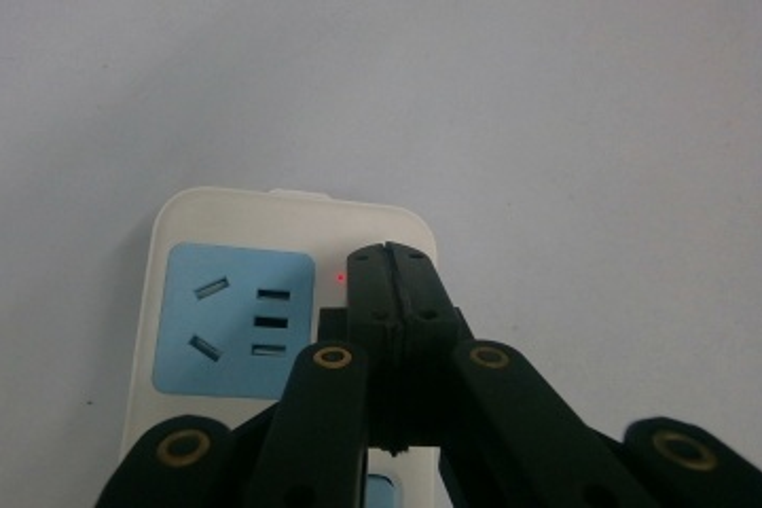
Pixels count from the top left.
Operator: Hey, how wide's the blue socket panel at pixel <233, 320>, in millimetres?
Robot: approximately 33 mm
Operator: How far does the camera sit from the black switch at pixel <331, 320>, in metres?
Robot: approximately 0.095 m
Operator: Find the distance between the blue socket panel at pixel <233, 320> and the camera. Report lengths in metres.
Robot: approximately 0.107 m
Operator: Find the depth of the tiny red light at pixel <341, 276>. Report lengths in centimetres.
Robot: approximately 11.5 cm
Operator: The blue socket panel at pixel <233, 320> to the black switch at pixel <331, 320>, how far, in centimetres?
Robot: approximately 2.6 cm
